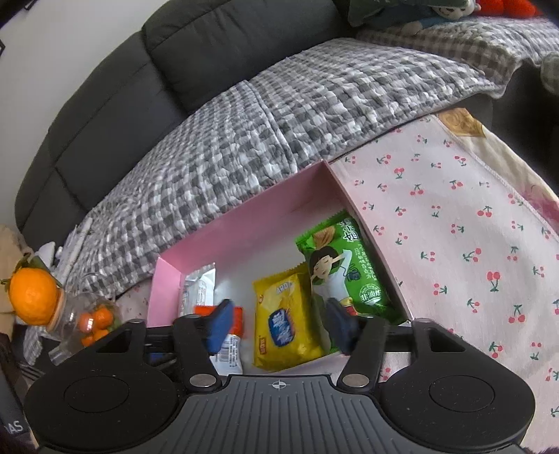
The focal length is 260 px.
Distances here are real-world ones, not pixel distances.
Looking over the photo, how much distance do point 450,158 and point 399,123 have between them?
0.08 m

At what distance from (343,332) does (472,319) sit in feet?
0.41

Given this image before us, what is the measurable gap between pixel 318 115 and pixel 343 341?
0.946ft

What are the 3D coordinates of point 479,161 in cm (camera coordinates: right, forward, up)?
(21.4, 21.0, 8.5)

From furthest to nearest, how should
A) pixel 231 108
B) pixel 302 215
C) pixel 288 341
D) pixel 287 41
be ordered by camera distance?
pixel 287 41
pixel 231 108
pixel 302 215
pixel 288 341

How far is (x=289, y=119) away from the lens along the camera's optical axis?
0.32 metres

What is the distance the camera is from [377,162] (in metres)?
0.28

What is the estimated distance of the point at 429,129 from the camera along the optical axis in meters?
0.26

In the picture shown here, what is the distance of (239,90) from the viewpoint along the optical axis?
567 mm

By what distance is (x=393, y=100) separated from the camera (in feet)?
0.89

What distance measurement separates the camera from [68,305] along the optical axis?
12.26 inches

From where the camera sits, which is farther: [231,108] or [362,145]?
[231,108]

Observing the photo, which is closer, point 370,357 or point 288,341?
point 370,357

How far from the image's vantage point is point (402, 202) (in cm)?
23.7

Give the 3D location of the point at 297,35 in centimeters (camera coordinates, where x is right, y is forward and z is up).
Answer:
(4.6, 54.5, 55.7)

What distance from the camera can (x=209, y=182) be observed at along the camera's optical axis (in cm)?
33.8

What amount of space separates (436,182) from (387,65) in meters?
0.21

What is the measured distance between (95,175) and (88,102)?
0.28 m

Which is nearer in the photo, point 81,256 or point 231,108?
point 231,108

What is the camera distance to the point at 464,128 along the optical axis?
237 mm

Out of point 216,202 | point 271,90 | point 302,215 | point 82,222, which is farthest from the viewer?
point 82,222

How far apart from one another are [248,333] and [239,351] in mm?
22

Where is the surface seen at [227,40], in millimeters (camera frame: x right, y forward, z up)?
(-143, 543, 544)
